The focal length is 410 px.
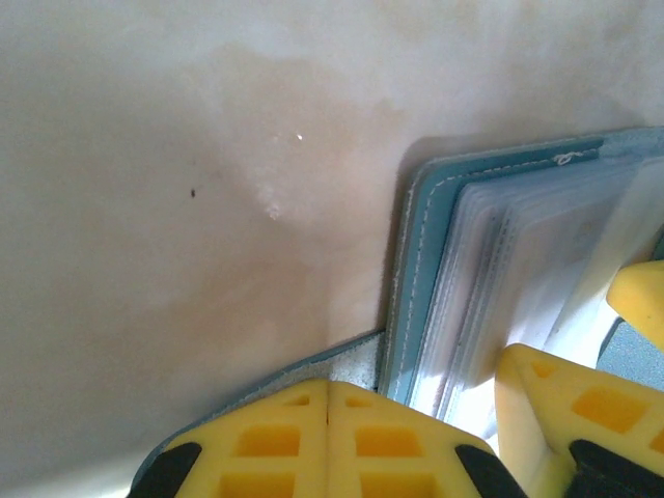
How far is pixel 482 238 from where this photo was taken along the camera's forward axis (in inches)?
3.18

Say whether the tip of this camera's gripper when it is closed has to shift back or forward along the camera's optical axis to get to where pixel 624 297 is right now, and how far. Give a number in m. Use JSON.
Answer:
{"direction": "forward", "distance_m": 0.032}

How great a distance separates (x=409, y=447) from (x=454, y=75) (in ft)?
0.21

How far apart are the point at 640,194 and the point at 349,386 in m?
0.10

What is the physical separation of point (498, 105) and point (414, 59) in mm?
24

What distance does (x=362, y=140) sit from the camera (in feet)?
0.22

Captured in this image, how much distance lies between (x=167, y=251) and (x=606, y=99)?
0.10 m

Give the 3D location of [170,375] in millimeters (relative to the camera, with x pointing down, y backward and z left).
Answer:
(22, -72, 27)

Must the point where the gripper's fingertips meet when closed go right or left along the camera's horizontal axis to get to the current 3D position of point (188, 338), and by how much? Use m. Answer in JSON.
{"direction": "left", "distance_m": 0.024}

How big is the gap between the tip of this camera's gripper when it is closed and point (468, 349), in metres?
0.04

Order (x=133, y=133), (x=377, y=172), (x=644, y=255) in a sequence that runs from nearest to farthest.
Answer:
1. (x=133, y=133)
2. (x=377, y=172)
3. (x=644, y=255)

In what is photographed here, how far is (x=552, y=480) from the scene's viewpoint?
0.07 metres

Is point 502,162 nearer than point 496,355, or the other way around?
point 502,162

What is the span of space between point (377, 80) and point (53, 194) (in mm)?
48

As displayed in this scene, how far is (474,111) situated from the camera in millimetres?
76

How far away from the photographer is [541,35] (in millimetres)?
75

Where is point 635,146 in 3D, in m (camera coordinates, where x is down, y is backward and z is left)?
(-0.027, -0.105, -0.081)

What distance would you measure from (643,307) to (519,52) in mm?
94

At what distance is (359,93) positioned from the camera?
0.207 feet

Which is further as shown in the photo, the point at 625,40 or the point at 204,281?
the point at 625,40

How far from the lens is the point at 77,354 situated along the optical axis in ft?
0.20

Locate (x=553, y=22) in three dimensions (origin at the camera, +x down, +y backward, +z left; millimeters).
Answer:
(-43, -75, -43)

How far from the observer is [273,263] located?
7.1 centimetres

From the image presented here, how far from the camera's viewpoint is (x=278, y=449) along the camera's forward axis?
74 mm

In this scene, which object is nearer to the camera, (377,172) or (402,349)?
(377,172)

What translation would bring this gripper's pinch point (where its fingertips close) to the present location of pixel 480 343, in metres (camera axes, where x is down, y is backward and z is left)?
(-0.013, -0.001, -0.036)

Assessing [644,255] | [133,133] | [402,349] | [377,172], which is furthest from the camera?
[644,255]
